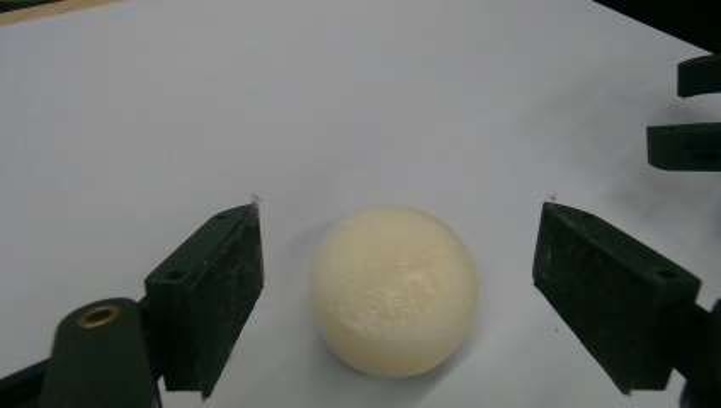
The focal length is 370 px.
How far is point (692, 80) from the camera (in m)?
0.243
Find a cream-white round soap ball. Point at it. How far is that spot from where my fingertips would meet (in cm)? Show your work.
Where the fingertips would meet: pixel (392, 228), depth ≈ 11.4 cm
Cream-white round soap ball: pixel (393, 284), depth ≈ 13.5 cm
Ahead = object depth - fingertip depth = 13.5 - 11.4 = 2.1 cm
Right of the fingertips ≈ 0.2 cm
Down from the fingertips ≈ 2.2 cm
Total distance = √(ahead² + right² + down²) = √(2.1² + 0.2² + 2.2²) = 3.0 cm
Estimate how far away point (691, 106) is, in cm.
27.0
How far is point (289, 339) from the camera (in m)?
0.155
